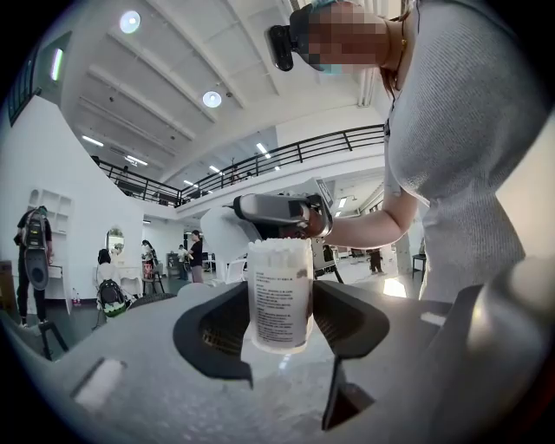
For this image, determine the depth of the spot at (275, 192). Answer in a sentence.
=> It's 10.5 feet away.
For this image, determine the depth of the spot at (210, 176). Answer in a sentence.
=> It's 13.9 feet away.
For this image, determine the depth of the spot at (169, 162). Answer in a sentence.
=> It's 17.8 feet away.
